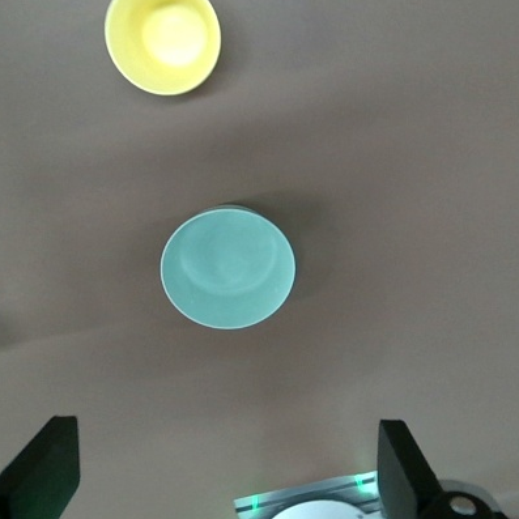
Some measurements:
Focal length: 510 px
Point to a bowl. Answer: (164,33)
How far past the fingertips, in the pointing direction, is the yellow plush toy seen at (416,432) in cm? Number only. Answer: not in this picture
